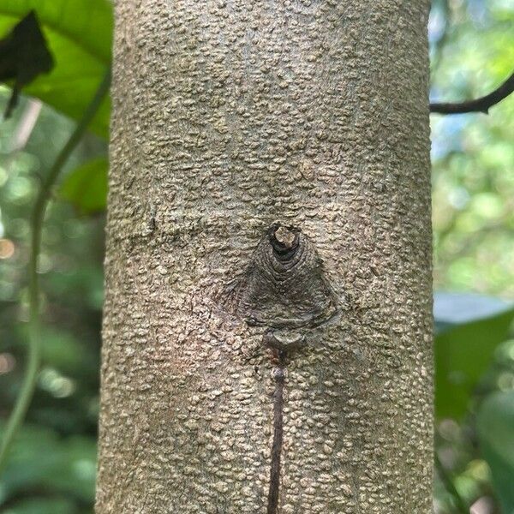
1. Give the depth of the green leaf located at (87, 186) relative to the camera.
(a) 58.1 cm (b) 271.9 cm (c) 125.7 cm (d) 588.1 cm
a
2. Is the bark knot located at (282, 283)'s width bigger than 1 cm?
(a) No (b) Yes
b
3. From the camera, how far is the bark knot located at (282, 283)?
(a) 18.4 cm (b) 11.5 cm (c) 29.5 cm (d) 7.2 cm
c
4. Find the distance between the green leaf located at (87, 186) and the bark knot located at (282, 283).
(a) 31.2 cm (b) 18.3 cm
a
